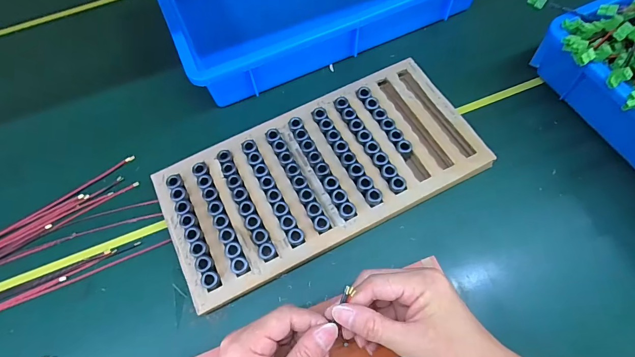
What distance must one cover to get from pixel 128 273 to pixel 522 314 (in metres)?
0.413

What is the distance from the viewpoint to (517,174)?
0.400 metres

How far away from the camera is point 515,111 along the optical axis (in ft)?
1.449

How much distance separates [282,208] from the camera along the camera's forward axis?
0.372 m

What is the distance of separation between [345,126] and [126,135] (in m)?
0.295

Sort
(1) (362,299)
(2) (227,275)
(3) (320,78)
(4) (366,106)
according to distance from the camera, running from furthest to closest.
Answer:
1. (3) (320,78)
2. (4) (366,106)
3. (2) (227,275)
4. (1) (362,299)

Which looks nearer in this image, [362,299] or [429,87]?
[362,299]

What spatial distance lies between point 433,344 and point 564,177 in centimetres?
26.7

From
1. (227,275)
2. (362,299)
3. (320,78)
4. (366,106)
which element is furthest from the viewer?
(320,78)

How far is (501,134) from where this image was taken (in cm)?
42.7

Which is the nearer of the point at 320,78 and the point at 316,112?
the point at 316,112

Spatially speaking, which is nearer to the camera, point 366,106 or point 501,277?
point 501,277

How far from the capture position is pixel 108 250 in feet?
1.282

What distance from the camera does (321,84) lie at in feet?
1.580

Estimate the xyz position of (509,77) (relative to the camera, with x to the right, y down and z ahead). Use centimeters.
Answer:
(25.4, -13.4, 45.8)

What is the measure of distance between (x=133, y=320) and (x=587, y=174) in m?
0.520

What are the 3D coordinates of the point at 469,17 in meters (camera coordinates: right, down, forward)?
(0.223, -0.236, 0.506)

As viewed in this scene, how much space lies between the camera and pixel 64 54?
0.536 metres

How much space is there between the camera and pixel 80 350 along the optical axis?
351mm

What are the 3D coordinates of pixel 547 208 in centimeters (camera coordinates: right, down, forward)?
(25.4, 3.4, 38.3)

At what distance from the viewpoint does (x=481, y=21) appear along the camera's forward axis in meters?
0.501

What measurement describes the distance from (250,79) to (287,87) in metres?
0.069

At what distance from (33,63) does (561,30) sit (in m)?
0.722
